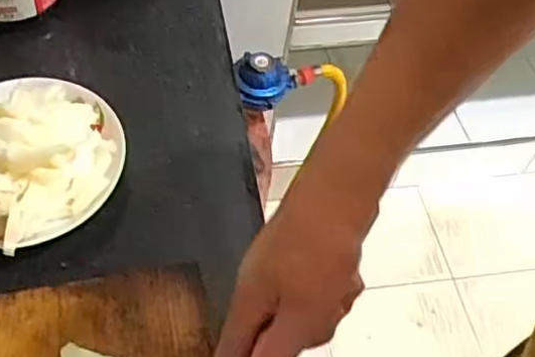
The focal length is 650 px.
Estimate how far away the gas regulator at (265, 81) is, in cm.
85.6
